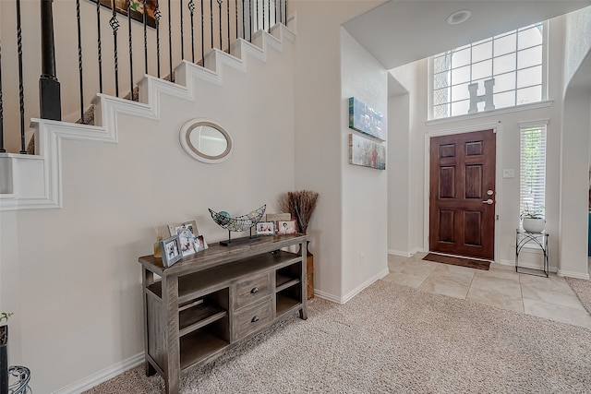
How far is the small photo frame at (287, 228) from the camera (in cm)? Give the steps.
Edge pixels: (276, 229), (296, 230)
Physical size ≈ 17.4 cm
Apparent size = √((296 − 276)² + (230 − 229)²) = 20 px
Focal length ≈ 250 px
Depth = focal length × physical size / apparent size = 250 × 17.4 / 20 = 217.5 cm
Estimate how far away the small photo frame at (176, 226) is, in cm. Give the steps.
Edge pixels: (169, 232), (197, 227)
Physical size ≈ 18.9 cm
Apparent size = √((197 − 169)² + (232 − 227)²) = 28 px
Depth = focal length × physical size / apparent size = 250 × 18.9 / 28 = 168.8 cm
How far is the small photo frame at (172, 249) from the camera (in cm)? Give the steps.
Edge pixels: (168, 237), (173, 265)
Physical size ≈ 15.5 cm
Apparent size = √((173 − 168)² + (265 − 237)²) = 28 px
Depth = focal length × physical size / apparent size = 250 × 15.5 / 28 = 138.4 cm
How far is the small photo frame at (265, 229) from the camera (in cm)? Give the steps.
Edge pixels: (255, 228), (275, 228)
Physical size ≈ 16.1 cm
Apparent size = 275 − 255 = 20 px
Depth = focal length × physical size / apparent size = 250 × 16.1 / 20 = 201.3 cm
